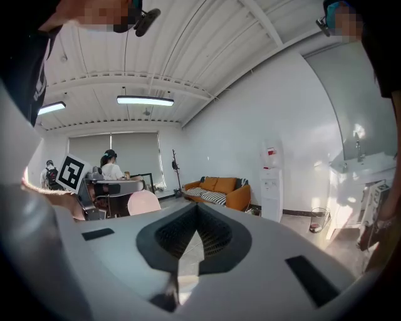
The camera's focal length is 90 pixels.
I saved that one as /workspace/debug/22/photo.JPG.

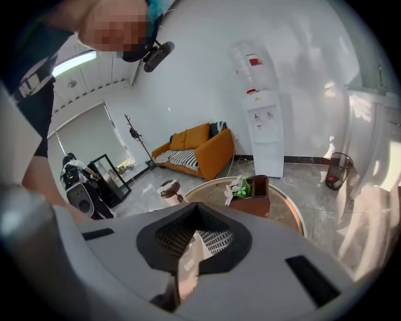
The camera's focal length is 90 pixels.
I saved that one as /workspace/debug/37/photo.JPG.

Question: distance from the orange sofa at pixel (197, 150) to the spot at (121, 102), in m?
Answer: 2.97

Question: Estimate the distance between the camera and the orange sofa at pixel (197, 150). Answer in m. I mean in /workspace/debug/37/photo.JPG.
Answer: 0.93

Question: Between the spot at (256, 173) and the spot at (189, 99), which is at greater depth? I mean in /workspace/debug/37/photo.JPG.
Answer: spot at (189, 99)

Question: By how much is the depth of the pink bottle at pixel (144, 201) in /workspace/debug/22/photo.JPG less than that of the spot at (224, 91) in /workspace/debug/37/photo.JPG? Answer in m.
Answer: 0.82

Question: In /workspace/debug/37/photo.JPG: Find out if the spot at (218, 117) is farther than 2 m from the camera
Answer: no

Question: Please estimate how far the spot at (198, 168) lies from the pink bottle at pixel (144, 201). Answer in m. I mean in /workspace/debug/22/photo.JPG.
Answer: 3.05

